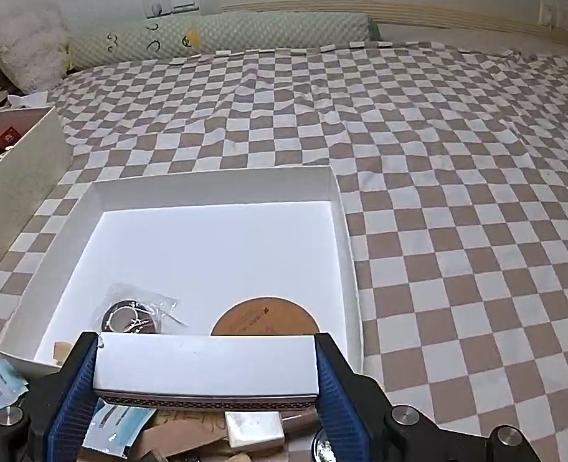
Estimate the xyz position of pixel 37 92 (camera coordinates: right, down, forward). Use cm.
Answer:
(-63.4, -38.0, 81.5)

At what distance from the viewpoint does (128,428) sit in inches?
9.39

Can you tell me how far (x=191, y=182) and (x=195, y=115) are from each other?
0.899 ft

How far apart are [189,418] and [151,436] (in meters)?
0.033

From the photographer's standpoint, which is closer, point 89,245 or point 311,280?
point 311,280

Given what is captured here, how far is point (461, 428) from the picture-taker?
0.256 meters

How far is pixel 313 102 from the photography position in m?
0.691

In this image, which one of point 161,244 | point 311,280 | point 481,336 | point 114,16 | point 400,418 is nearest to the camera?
point 400,418

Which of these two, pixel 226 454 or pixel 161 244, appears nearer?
pixel 226 454

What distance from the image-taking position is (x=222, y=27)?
95.0 centimetres

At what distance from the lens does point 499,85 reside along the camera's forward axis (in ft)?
2.460

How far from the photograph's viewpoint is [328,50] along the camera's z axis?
90.2 cm

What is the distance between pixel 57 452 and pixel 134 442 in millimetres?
211

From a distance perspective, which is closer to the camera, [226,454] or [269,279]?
[226,454]

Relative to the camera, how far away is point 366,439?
2.75 inches

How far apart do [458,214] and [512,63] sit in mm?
726

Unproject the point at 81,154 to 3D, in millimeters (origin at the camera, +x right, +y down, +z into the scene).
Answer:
(-344, -137, 589)

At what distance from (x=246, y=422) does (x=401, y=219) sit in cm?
29.9

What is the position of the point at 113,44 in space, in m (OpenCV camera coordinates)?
(-0.464, -0.545, 0.931)

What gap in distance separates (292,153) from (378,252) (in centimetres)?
21.6

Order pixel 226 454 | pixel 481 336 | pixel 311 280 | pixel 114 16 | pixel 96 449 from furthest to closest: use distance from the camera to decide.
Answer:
pixel 114 16, pixel 311 280, pixel 481 336, pixel 226 454, pixel 96 449

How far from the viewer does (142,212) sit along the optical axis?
1.559 feet

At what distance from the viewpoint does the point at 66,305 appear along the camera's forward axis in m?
0.362
